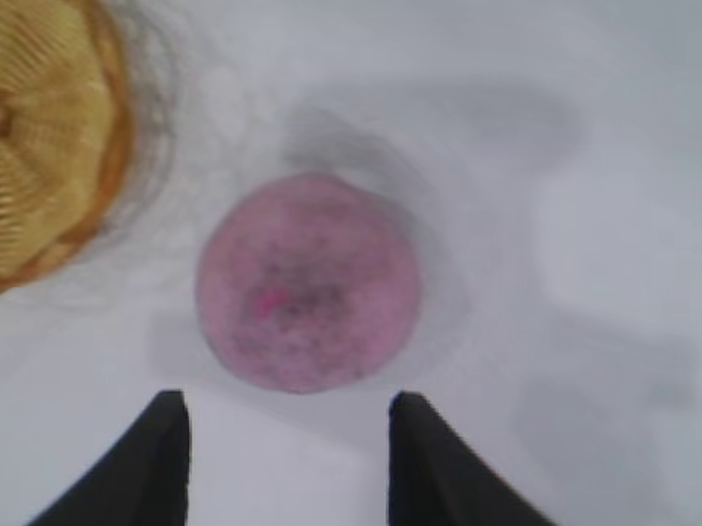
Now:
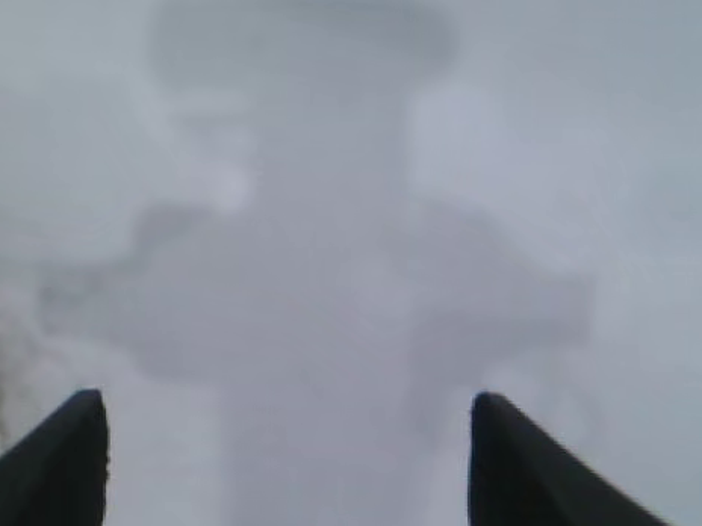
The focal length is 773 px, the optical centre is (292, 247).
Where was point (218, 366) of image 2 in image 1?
[383, 93]
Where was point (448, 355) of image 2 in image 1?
[631, 109]
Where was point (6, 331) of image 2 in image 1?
[183, 32]
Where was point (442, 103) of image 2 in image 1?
out of view
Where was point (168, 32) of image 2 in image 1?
out of view
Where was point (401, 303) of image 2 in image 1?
[589, 46]
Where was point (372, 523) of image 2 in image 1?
[518, 284]
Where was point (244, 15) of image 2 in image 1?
out of view
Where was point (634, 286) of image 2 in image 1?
out of view
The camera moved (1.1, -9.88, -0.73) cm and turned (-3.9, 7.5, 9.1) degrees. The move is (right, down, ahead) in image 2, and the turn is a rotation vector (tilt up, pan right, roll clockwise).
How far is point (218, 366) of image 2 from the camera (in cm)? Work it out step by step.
Match in image 1: (383, 93)
Lens distortion: small
Corrected for the turn = (383, 93) rotated by (3.9, -7.5, -9.1) degrees = (252, 34)
Shift in y = 34 − 366 = -332 px
Pixels from centre = 34 − 247 = -213 px
Depth = (focal length × move down − pixels from centre × move ahead) / shift = (773 × (-9.88) − (-213) × (-0.73)) / (-332) = (-7637.24 − 155.49) / (-332) = -7792.73 / (-332) = 23.5 cm
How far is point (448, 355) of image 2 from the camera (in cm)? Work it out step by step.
Match in image 1: (631, 109)
Lens distortion: small
Corrected for the turn = (631, 109) rotated by (3.9, -7.5, -9.1) degrees = (492, 19)
Shift in y = 19 − 355 = -336 px
Pixels from centre = 19 − 247 = -228 px
Depth = (focal length × move down − pixels from centre × move ahead) / shift = (773 × (-9.88) − (-228) × (-0.73)) / (-336) = (-7637.24 − 166.44) / (-336) = -7803.68 / (-336) = 23.2 cm
